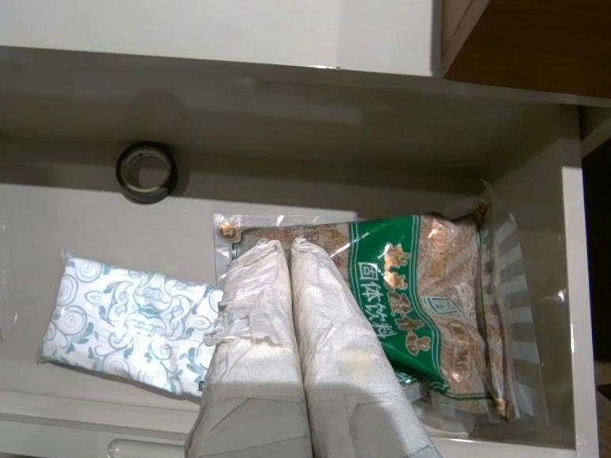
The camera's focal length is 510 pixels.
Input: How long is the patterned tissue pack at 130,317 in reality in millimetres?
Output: Approximately 148 mm.
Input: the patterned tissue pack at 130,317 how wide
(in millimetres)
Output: Approximately 99 mm.
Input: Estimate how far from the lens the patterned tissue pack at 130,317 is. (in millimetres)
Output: Approximately 471 mm.
